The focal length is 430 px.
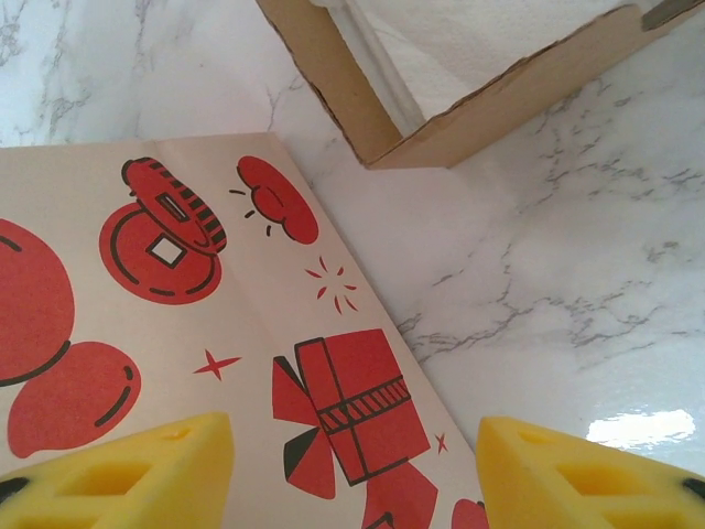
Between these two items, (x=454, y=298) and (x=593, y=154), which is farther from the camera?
(x=454, y=298)

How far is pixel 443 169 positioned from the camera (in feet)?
0.511

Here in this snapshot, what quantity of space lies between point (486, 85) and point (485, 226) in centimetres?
7.1

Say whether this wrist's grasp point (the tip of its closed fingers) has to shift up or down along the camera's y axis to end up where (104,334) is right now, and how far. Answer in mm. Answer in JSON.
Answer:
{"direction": "up", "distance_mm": 20}

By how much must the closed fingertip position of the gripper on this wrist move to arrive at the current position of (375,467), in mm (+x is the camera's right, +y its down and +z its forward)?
(7, 26, 42)

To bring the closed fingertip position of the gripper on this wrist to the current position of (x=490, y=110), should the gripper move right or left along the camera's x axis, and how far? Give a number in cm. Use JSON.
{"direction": "right", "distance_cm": 3.2}

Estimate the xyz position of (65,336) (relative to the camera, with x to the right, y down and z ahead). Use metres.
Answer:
(-0.065, 0.016, 0.097)

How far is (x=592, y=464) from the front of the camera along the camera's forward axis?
7.0cm

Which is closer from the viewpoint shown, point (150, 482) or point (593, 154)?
point (150, 482)

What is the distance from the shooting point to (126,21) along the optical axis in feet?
0.767

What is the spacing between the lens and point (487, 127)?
11.6 centimetres

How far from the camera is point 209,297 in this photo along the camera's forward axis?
0.128 metres

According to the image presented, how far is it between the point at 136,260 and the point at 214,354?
3.3 cm

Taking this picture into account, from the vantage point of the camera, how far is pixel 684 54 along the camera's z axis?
113mm

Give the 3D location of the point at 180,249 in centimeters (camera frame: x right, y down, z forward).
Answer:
(-5.1, -0.6, 12.9)

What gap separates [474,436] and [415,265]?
0.238 ft

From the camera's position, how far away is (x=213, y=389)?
4.53 inches

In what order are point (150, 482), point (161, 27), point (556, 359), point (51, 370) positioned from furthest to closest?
point (161, 27)
point (556, 359)
point (51, 370)
point (150, 482)

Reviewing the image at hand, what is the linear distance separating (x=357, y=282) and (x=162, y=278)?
77 millimetres

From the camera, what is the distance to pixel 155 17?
22.1 cm

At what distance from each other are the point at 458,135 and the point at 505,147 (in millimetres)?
40

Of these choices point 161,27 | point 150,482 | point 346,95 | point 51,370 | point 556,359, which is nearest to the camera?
point 150,482

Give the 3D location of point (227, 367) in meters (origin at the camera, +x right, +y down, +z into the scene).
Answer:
(-0.035, 0.028, 0.121)

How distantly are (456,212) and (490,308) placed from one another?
3.7 centimetres

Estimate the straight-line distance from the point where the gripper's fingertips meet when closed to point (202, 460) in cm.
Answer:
3.2

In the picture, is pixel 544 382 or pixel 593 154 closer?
pixel 593 154

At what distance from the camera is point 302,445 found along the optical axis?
4.85 inches
